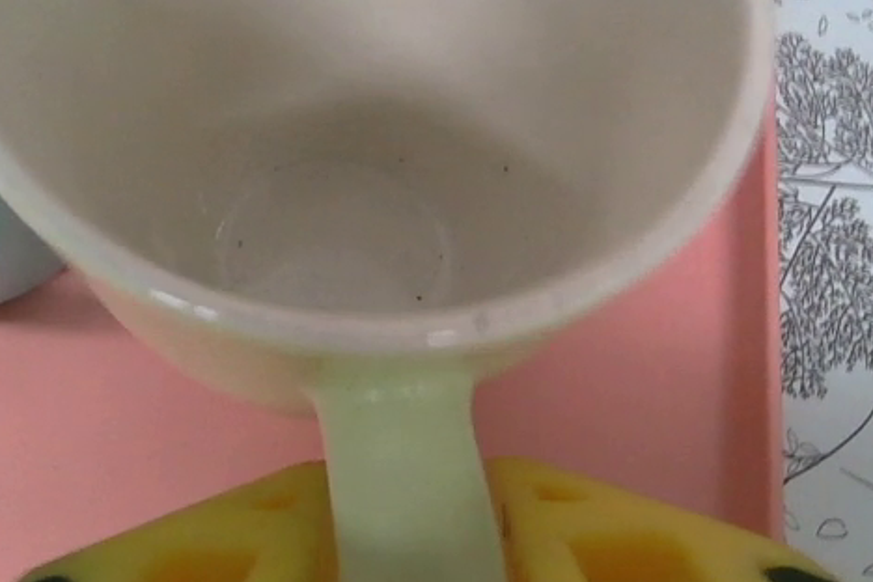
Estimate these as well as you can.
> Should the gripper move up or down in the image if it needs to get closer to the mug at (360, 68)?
up
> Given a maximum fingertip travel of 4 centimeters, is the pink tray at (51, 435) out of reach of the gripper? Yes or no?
yes
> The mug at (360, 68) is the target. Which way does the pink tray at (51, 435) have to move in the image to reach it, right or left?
right
